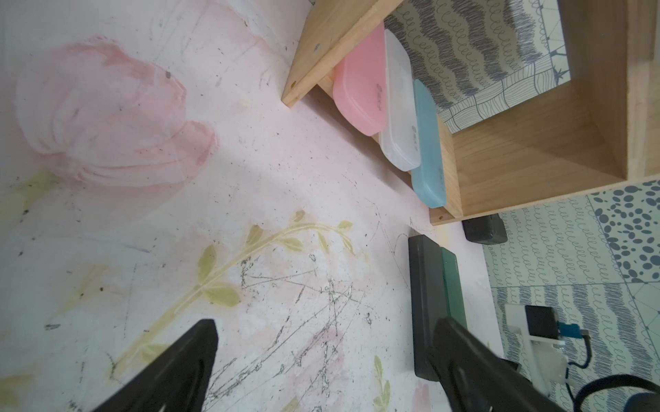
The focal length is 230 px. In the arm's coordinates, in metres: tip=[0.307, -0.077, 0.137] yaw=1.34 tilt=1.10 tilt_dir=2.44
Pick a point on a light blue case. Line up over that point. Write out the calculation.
Light blue case: at (429, 173)
Going straight down, the gripper lands at: (220, 326)
Gap right in the picture ≈ 0.227 m
Gap up in the picture ≈ 0.179 m
Picture right, in the arm's axes = (cos(yaw), sin(yaw)) = (cos(1.34), sin(1.34)) = (0.229, 0.973)
Picture up, in the arm's axes = (-sin(yaw), cos(yaw)) = (-0.973, 0.229)
Move = gap right × picture right + gap up × picture up = 0.227 × (0.229, 0.973) + 0.179 × (-0.973, 0.229) = (-0.122, 0.262) m
New position = tip + move = (0.307, -0.077) + (-0.122, 0.262) = (0.185, 0.185) m
Distance to move = √((-0.122)² + 0.262²) = 0.289 m
Lined up already (within 0.02 m)? 0.289 ≥ 0.02, so no
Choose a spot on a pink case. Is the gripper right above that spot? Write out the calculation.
Pink case: at (358, 90)
Going straight down, the gripper lands at: (220, 326)
Gap right in the picture ≈ 0.071 m
Gap up in the picture ≈ 0.209 m
Picture right, in the arm's axes = (cos(yaw), sin(yaw)) = (cos(1.34), sin(1.34)) = (0.229, 0.973)
Picture up, in the arm's axes = (-sin(yaw), cos(yaw)) = (-0.973, 0.229)
Move = gap right × picture right + gap up × picture up = 0.071 × (0.229, 0.973) + 0.209 × (-0.973, 0.229) = (-0.187, 0.117) m
New position = tip + move = (0.307, -0.077) + (-0.187, 0.117) = (0.120, 0.040) m
Distance to move = √((-0.187)² + 0.117²) = 0.221 m
Lined up (within 0.02 m)? 0.221 ≥ 0.02, so no
